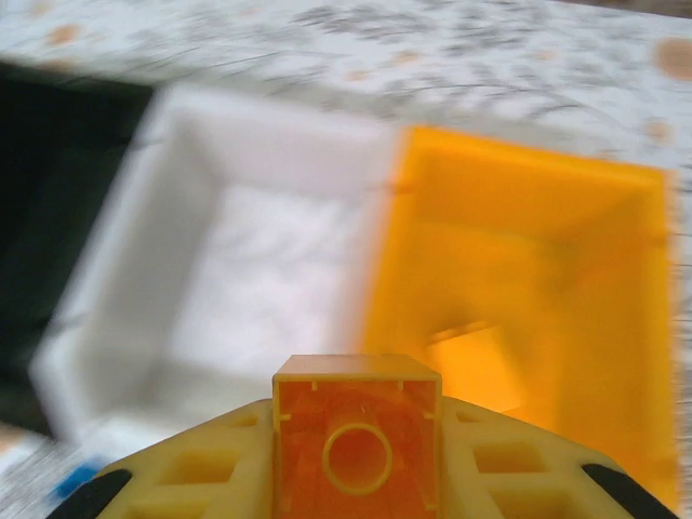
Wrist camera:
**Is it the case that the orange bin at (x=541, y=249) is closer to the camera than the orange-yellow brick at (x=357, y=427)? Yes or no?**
No.

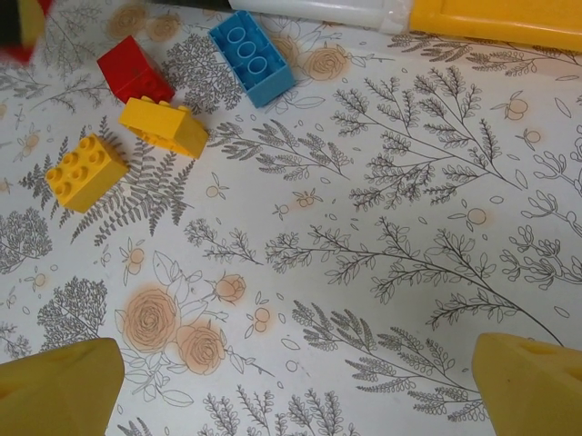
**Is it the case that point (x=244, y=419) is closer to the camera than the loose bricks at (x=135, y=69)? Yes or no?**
Yes.

